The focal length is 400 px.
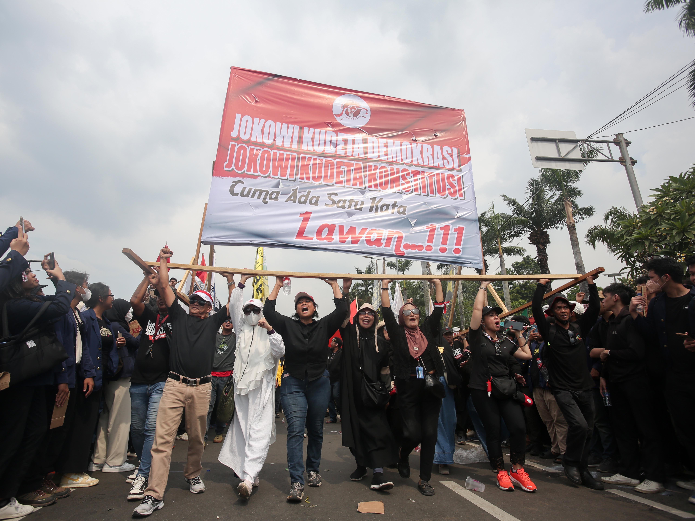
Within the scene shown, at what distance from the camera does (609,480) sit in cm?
450

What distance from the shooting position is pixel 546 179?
30.3 metres

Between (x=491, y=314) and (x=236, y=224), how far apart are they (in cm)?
326

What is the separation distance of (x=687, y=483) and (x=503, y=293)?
118 ft

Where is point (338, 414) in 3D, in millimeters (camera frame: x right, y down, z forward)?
(-264, 4515, 11744)

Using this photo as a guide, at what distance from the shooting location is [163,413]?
378 cm

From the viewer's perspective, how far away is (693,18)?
15.1 metres

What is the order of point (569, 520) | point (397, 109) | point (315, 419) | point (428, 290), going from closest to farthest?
point (569, 520) → point (315, 419) → point (397, 109) → point (428, 290)

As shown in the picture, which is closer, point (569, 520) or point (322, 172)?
point (569, 520)

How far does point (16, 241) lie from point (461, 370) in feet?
18.0

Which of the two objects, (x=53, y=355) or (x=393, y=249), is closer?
(x=53, y=355)

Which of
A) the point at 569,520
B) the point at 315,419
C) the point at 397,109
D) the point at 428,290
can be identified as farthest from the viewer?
the point at 428,290

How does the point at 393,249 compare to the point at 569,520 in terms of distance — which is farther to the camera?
the point at 393,249

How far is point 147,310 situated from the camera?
4.39 m

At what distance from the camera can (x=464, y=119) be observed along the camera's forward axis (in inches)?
221

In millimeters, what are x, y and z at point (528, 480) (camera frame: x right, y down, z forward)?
(1884, 2295, 4246)

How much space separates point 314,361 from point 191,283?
4.39 meters

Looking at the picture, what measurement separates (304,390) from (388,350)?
1.09 meters

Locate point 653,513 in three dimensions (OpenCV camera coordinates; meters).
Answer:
(2.65, 2.19, 3.56)

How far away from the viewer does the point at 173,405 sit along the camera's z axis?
3.84 meters

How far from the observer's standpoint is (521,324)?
23.2 feet

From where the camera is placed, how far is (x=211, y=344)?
13.9 ft

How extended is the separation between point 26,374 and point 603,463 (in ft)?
20.6
